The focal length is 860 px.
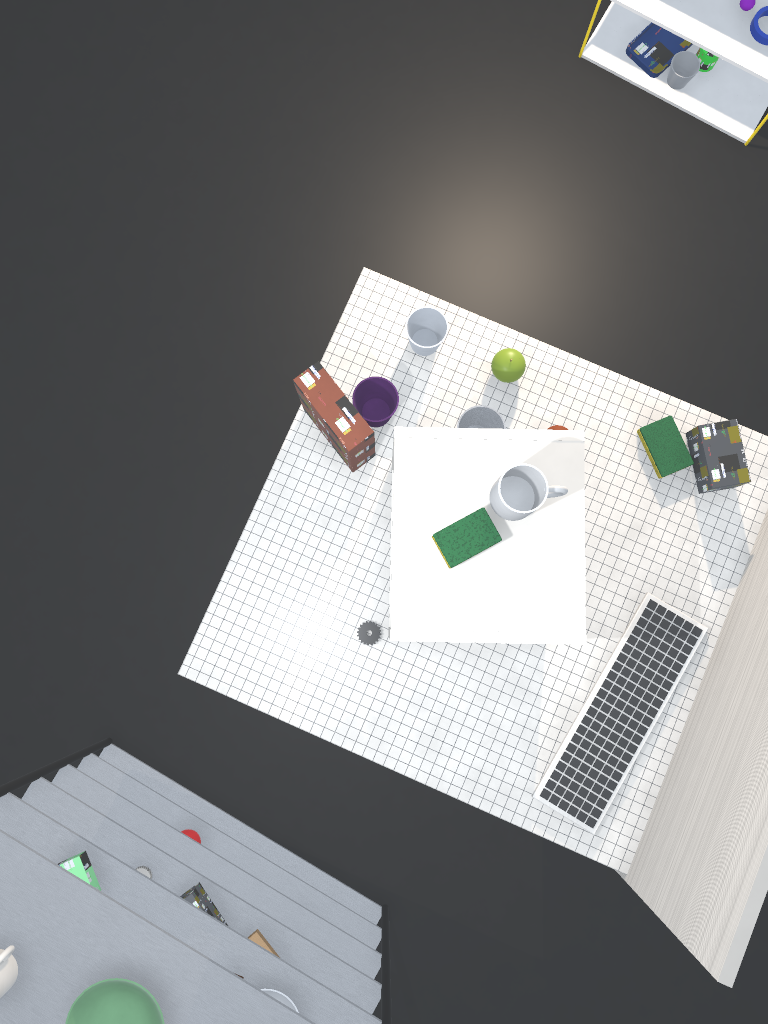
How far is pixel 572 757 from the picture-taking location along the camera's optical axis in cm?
156.8

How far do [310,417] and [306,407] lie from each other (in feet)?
0.236

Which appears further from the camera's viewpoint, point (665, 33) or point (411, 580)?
point (665, 33)

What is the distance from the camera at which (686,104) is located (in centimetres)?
258.5

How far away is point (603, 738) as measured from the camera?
61.78 inches

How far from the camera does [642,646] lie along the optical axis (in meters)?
1.589

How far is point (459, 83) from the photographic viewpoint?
8.544ft

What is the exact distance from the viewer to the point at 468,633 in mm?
1296

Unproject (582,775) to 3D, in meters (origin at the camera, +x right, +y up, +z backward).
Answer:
(0.361, -0.479, -1.561)

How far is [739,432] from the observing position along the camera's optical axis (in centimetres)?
158.3

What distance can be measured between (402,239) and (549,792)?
5.458ft

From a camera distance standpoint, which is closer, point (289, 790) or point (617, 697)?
point (617, 697)

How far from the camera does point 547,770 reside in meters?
1.567

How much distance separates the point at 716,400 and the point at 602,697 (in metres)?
1.259

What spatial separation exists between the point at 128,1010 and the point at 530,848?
1191mm

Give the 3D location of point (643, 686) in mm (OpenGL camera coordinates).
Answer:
(478, -321, -1581)

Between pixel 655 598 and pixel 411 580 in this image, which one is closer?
pixel 411 580
